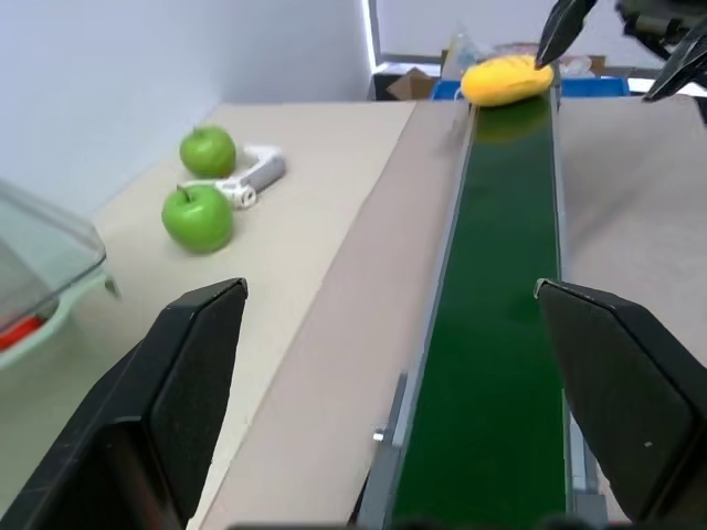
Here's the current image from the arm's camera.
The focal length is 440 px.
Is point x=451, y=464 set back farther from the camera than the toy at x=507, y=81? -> no
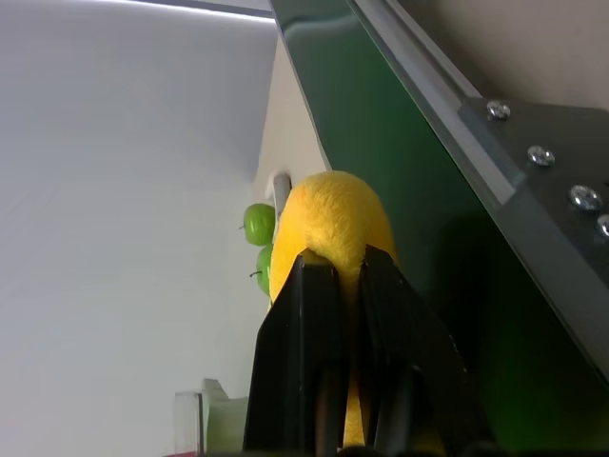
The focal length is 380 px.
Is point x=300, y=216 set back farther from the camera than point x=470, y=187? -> no
